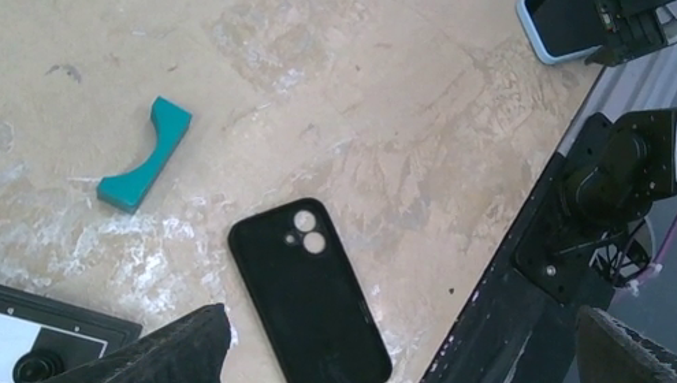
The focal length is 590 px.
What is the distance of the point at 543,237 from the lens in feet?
1.67

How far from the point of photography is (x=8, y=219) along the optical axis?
396 mm

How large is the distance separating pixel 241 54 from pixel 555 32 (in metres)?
0.32

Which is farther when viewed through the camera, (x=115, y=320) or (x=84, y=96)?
(x=84, y=96)

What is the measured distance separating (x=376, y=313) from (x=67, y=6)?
1.010 feet

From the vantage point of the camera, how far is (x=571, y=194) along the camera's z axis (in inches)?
19.83

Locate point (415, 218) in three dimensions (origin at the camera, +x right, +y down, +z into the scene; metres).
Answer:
(0.065, 0.022, 0.486)

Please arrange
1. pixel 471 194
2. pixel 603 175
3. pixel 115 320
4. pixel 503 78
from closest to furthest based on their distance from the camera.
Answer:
pixel 115 320, pixel 603 175, pixel 471 194, pixel 503 78

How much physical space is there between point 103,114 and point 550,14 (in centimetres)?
42.2

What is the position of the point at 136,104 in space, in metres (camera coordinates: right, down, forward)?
(-0.138, -0.060, 0.439)

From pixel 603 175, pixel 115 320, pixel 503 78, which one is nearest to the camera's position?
pixel 115 320

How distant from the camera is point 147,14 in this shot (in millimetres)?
459

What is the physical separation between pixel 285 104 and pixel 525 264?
0.24 metres

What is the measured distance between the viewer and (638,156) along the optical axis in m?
0.41

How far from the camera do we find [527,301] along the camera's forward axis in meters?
0.49

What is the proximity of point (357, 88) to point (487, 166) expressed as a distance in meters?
0.14

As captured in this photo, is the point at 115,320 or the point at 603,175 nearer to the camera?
the point at 115,320

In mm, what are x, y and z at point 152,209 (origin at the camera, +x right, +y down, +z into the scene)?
(-124, 13, 424)

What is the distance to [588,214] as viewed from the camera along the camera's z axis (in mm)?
486

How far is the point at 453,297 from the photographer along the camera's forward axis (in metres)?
0.48

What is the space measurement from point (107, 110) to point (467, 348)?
32.0 centimetres

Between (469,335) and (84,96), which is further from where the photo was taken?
(469,335)

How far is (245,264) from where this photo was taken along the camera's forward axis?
42.7 cm
